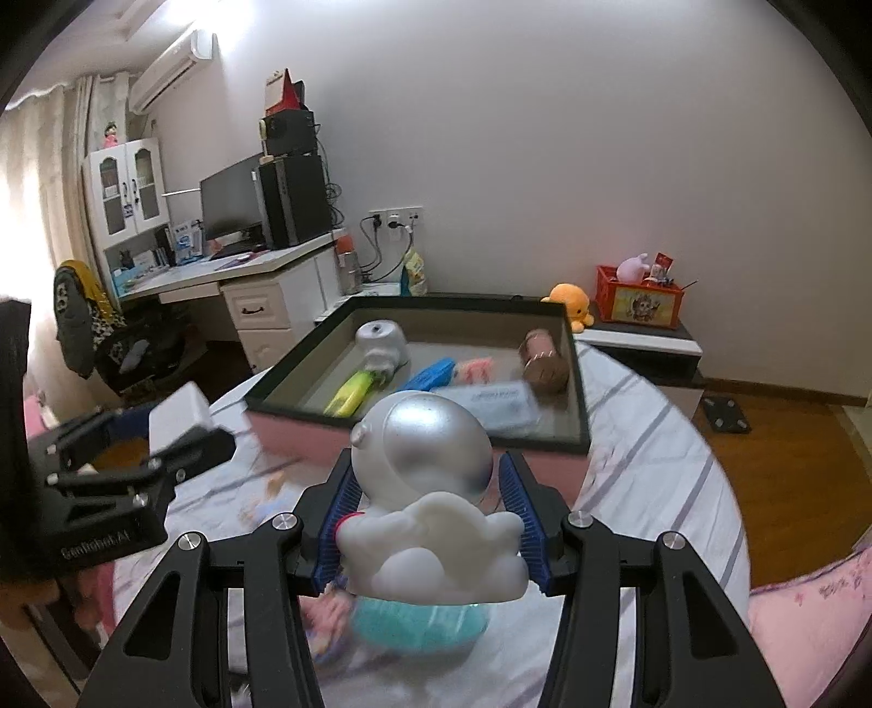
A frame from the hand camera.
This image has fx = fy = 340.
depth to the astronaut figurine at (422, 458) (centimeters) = 9.3
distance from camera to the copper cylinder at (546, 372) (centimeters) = 30.2
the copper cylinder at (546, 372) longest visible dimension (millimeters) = 65
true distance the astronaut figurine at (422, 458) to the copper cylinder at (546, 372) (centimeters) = 23.8
